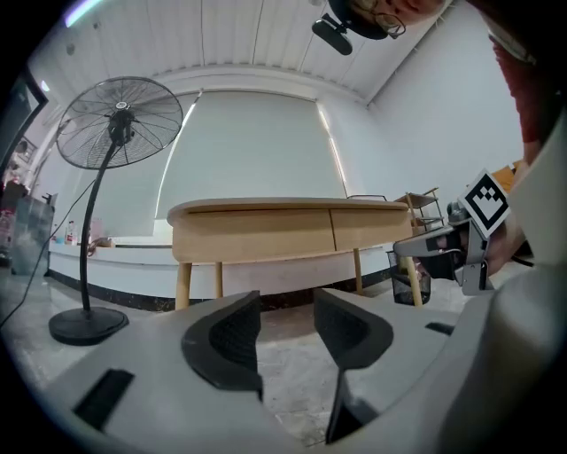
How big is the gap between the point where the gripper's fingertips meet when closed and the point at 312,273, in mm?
768

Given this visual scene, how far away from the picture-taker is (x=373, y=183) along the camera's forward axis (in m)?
1.201

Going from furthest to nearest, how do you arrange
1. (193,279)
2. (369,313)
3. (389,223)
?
(193,279) > (389,223) > (369,313)

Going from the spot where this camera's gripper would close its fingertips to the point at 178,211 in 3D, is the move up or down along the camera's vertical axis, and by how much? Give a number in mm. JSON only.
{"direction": "up", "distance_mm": 83}

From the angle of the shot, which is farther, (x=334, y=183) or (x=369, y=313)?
(x=334, y=183)

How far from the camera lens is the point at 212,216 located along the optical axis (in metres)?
0.295

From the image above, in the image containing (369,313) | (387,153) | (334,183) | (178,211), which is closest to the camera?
(369,313)

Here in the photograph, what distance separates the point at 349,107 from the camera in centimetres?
159.9

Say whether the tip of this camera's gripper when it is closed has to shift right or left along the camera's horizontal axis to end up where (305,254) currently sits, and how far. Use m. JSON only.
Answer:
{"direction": "right", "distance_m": 0.040}

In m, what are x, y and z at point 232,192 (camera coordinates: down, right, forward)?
(-0.251, -0.425, 1.027)

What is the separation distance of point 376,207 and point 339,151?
52.30 inches

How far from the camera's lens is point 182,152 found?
1004 mm

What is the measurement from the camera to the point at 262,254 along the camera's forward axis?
29.9 cm

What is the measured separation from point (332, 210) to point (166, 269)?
0.931 metres

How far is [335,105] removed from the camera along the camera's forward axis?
4.892ft

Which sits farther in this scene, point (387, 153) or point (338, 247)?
point (387, 153)

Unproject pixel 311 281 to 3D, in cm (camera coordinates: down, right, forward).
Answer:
(36.1, 16.2, 79.7)

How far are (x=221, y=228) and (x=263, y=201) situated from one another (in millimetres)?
116

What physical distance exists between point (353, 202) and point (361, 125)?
1992mm

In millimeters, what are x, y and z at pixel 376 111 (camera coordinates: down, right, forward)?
(-2004, 1623, 1686)

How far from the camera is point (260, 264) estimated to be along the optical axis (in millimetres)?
759

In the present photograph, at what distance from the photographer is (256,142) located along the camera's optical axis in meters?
1.208

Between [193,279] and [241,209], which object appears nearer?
[241,209]

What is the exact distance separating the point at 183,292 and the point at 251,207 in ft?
0.901

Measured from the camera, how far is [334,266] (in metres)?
0.861

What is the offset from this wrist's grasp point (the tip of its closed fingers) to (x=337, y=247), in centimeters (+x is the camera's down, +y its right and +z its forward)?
(1.0, 13.1, 23.0)

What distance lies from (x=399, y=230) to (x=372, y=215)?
0.151 m
